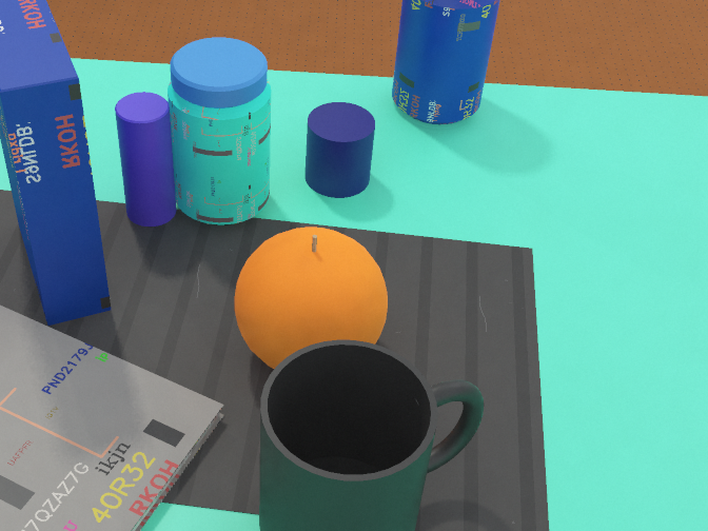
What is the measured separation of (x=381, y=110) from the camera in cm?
75.4

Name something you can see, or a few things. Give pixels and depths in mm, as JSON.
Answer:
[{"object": "mug", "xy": [353, 434], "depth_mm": 505}, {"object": "jar", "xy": [220, 130], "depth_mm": 588}, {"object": "box", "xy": [45, 154], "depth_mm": 495}, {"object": "cylinder", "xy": [339, 149], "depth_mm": 648}]

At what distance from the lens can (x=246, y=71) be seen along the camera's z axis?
23.05 inches

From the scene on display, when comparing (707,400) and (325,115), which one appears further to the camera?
(325,115)

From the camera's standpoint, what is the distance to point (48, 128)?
48.6 centimetres

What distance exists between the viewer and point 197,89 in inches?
22.54

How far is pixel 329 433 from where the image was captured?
0.505 metres

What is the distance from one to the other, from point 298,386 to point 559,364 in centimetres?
18.5

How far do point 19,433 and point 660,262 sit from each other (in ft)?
1.328

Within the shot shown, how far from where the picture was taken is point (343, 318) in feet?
1.684

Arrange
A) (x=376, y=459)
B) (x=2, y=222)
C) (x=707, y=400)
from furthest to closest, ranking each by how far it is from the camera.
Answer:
(x=2, y=222) → (x=707, y=400) → (x=376, y=459)

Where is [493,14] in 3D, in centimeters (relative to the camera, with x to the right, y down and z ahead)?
(9.6, -17.2, 69.3)

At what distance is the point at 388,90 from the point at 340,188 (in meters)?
0.137

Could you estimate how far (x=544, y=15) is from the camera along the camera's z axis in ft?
8.388

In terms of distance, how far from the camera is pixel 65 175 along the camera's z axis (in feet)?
1.669

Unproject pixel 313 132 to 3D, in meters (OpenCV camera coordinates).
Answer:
(-0.026, -0.087, 0.650)

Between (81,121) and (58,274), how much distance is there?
0.101m
